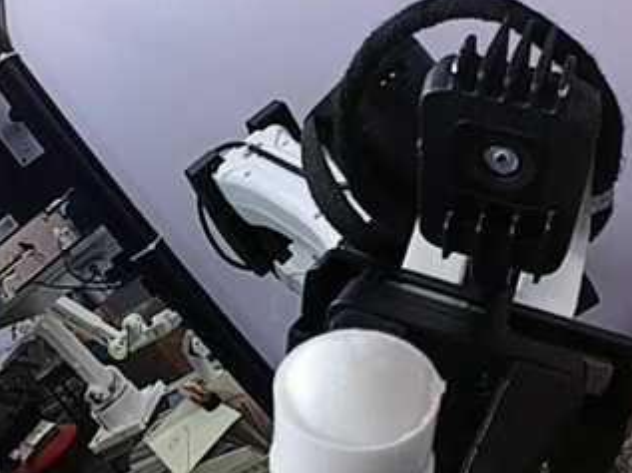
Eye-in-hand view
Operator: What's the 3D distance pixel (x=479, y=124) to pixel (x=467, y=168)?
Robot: 0.5 inches
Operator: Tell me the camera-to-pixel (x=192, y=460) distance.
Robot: 31.2 inches
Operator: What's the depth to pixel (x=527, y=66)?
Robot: 5.1 inches
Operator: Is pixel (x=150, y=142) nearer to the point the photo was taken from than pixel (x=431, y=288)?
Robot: No
